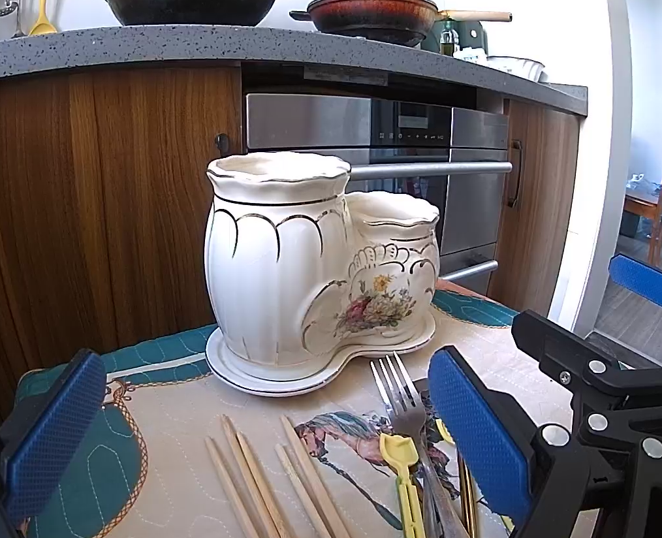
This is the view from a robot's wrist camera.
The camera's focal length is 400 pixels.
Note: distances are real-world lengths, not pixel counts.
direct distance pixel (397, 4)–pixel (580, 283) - 975 millimeters
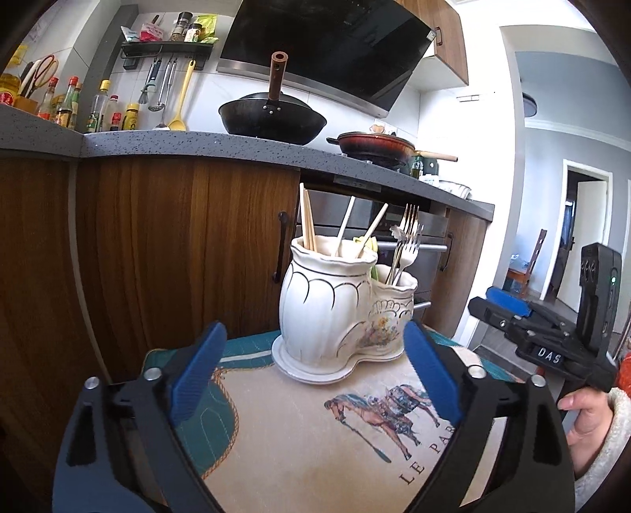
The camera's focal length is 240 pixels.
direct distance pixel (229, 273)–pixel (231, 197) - 154 millimeters
